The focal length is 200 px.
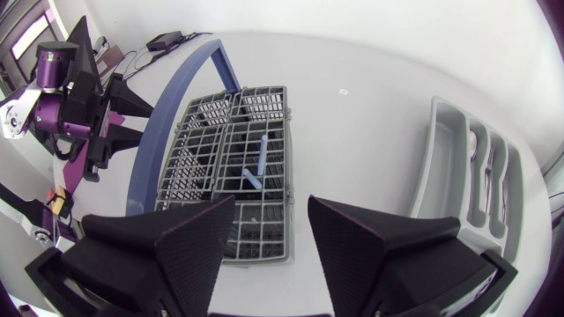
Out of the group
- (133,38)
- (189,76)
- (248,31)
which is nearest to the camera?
(189,76)

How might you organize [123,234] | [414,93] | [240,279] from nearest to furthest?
[123,234] → [240,279] → [414,93]

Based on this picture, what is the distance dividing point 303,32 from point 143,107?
1.956ft

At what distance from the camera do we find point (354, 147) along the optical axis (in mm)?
329

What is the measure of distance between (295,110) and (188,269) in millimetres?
374

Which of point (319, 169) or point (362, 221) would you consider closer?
point (362, 221)

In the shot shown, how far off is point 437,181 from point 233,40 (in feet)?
2.589

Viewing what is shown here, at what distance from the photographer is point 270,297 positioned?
21.3cm

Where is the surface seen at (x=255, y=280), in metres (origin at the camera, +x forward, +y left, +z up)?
(0.230, 0.026, -0.180)

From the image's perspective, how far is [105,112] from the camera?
0.198 metres

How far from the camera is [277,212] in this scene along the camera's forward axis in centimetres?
16.9

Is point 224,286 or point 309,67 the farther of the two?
point 309,67

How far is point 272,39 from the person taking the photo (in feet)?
2.110

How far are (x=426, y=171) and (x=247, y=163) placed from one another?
0.810ft

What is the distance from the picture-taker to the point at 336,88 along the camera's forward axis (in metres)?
0.427

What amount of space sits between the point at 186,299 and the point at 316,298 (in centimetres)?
22.1

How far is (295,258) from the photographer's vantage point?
0.241 m

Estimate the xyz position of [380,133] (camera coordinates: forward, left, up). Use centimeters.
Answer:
(33.6, -19.8, 2.8)

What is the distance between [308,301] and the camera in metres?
0.202

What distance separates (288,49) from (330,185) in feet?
1.502

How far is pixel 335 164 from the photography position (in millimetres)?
316

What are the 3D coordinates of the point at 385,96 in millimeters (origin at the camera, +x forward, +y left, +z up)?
(391, -250, 117)

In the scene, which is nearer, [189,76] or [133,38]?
[189,76]
